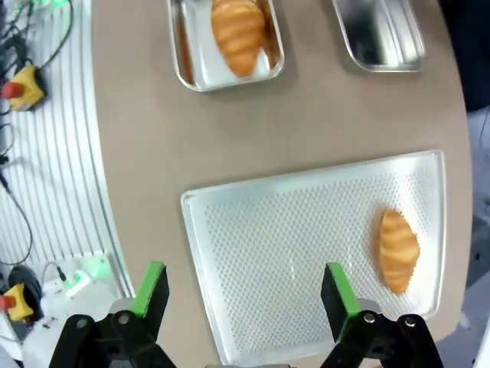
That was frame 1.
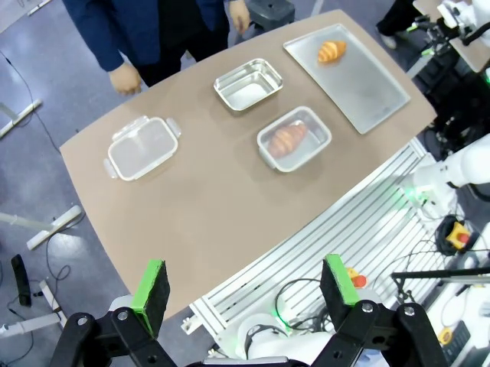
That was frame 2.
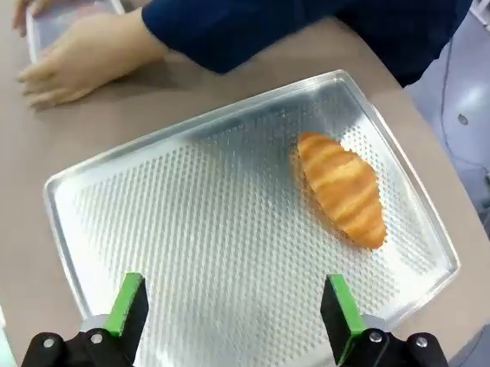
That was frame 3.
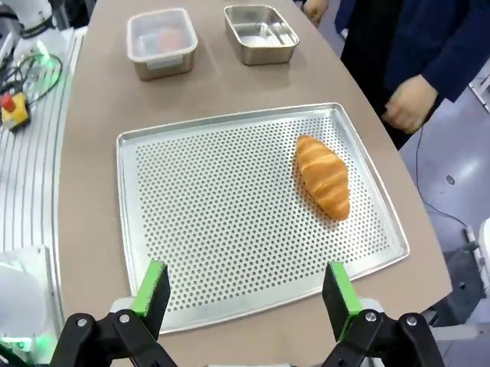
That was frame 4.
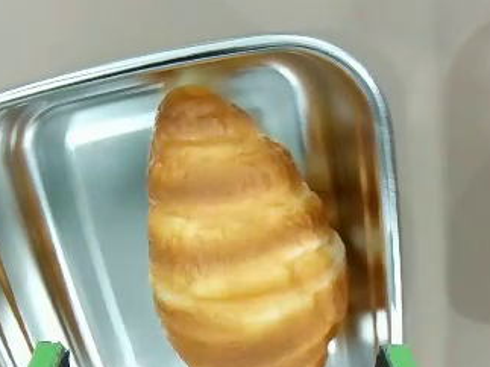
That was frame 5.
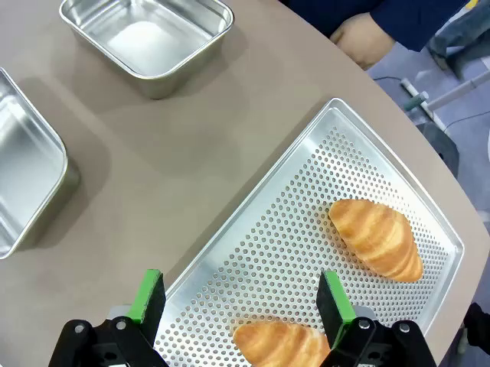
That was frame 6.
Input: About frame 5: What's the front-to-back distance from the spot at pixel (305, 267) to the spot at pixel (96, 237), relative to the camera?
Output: 39mm
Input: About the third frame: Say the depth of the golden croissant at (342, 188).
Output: 296mm
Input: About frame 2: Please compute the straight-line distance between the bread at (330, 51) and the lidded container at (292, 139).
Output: 379mm
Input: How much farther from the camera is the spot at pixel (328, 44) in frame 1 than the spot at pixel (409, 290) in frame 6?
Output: 54mm
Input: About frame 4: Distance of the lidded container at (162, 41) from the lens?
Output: 501mm
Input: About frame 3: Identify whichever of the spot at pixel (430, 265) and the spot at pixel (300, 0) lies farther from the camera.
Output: The spot at pixel (430, 265)
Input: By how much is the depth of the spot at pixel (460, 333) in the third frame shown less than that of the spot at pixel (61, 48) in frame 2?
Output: 1507mm
